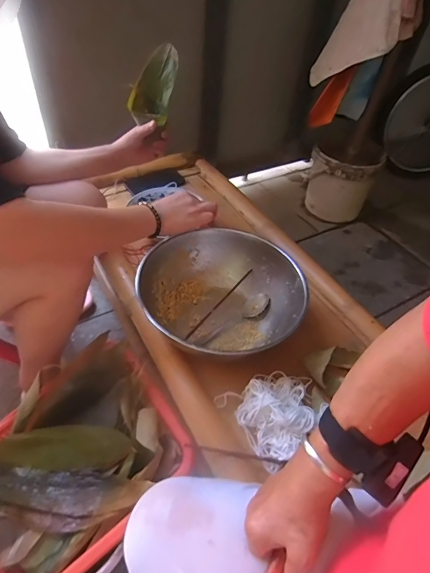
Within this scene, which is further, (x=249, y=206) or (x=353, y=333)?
(x=249, y=206)

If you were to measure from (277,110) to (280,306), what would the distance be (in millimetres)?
1179

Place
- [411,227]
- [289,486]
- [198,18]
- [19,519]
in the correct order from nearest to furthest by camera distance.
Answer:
[289,486] < [19,519] < [198,18] < [411,227]

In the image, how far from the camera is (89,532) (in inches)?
25.24

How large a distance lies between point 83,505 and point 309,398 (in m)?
0.437

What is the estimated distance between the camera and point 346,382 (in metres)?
0.366

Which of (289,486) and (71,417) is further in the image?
(71,417)

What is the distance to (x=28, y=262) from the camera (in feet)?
1.824

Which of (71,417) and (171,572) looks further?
(71,417)

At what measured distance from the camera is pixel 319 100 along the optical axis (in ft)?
4.251

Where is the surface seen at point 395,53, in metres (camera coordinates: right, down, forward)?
(0.533, -0.687, 1.130)

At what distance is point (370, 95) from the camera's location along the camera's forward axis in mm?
1250

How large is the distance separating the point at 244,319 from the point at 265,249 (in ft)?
0.498

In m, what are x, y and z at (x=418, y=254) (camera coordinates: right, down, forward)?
(0.787, -0.123, 1.479)

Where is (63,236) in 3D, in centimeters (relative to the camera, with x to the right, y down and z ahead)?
(-22.7, -7.4, 57.2)

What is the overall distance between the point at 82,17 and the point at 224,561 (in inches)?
72.11

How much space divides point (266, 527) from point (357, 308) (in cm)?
53.2

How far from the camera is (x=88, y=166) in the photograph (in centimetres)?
83.3

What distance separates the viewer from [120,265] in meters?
0.838

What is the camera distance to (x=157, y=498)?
46.0cm

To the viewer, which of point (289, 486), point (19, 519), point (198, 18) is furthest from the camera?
point (198, 18)

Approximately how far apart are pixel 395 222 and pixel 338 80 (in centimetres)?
67.6

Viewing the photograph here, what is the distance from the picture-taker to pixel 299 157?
5.831ft
